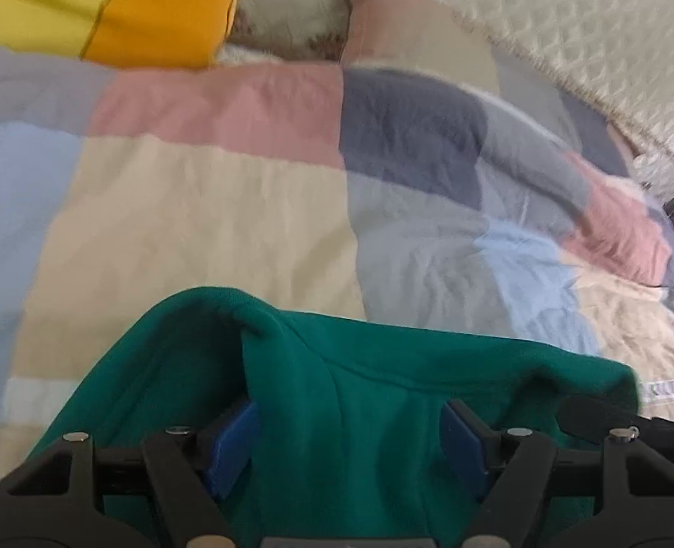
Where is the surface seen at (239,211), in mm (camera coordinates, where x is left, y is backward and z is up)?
(79, -373, 51)

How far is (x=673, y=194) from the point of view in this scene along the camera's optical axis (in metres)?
1.050

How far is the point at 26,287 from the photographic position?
0.855ft

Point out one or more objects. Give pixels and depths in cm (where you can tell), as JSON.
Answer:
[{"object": "yellow crown", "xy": [49, 21], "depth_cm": 41.0}, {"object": "green garment", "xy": [369, 406]}, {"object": "patchwork quilt", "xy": [199, 201], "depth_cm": 36.3}, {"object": "cream quilted headboard", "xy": [567, 16], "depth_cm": 70.7}]

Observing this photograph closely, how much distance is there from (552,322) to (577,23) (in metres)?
0.628

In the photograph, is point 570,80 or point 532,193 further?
point 570,80

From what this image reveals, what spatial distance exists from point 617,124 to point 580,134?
0.887 ft

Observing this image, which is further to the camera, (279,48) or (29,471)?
(279,48)

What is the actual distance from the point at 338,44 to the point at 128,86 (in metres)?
0.415

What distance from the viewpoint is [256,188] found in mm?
394

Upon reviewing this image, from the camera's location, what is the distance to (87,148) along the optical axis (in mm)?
349

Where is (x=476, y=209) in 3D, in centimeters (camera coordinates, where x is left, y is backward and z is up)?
(-15.6, -50.8, 7.4)

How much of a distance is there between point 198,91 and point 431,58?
1.085ft

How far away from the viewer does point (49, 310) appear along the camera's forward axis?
0.259m

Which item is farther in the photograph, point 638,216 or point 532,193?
point 638,216

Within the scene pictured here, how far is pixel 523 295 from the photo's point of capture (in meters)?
0.471

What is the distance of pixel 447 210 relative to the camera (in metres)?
0.482

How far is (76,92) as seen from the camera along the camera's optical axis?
38.1cm
